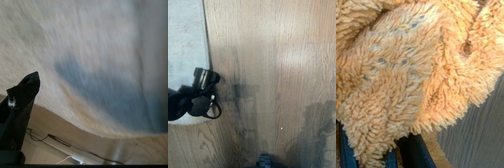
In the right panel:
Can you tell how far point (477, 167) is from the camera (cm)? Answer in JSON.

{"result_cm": 48.4}

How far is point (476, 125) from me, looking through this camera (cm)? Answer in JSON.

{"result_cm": 45.5}

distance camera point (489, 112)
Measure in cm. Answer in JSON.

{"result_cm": 44.9}

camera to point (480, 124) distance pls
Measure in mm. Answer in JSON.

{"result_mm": 455}

